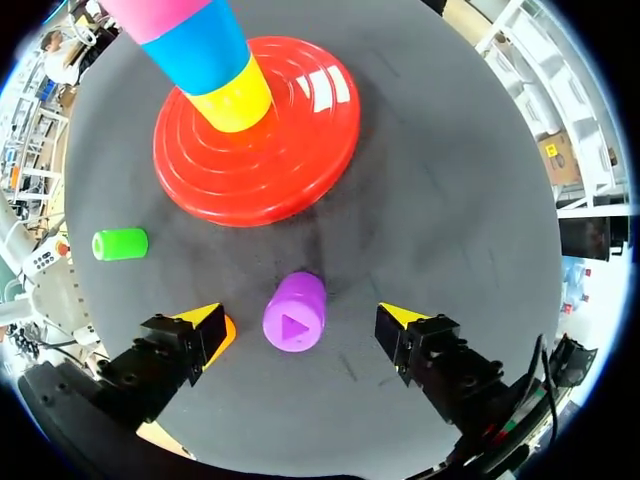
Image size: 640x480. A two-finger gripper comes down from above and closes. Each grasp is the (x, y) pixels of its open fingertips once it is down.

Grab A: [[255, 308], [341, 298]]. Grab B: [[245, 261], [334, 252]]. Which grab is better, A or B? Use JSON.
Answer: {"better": "A", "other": "slips"}

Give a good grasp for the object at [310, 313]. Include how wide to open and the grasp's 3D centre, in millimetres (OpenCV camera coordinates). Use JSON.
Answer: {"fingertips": [[259, 290], [339, 316]], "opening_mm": 51, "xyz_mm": [-6, 43, 122]}

